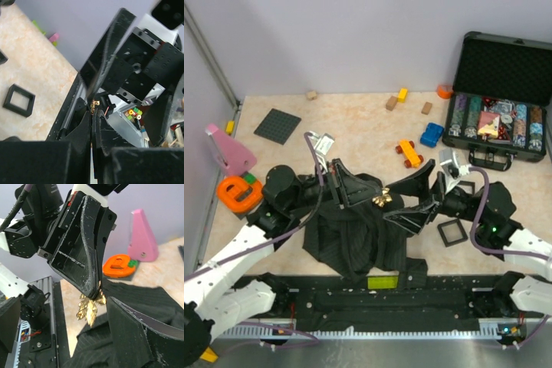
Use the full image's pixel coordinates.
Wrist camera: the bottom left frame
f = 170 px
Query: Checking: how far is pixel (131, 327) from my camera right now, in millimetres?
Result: About 99 millimetres.
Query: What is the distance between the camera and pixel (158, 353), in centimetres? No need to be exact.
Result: About 7 centimetres.
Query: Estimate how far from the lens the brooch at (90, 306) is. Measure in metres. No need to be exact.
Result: About 0.17 metres.
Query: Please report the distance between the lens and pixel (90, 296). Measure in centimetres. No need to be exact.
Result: About 16 centimetres.
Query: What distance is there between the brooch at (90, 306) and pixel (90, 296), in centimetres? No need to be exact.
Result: About 1 centimetre.
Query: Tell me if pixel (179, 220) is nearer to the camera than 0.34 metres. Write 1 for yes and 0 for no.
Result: 0
